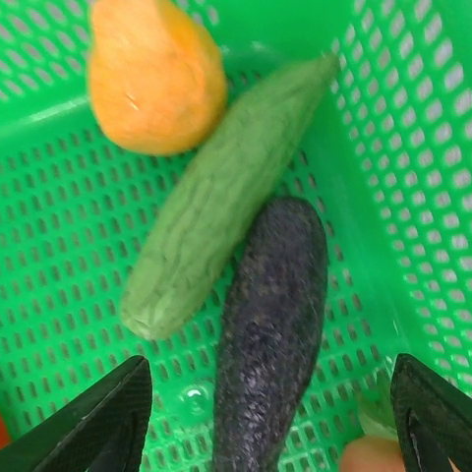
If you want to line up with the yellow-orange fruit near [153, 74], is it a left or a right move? left
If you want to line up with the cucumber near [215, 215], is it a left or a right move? left
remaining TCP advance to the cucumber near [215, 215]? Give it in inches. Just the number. 2.5
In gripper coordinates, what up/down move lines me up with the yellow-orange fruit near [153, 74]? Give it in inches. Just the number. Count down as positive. -2.6
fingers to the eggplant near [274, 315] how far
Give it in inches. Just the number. 1.7
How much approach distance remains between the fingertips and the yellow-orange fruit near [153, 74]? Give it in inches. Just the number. 2.9
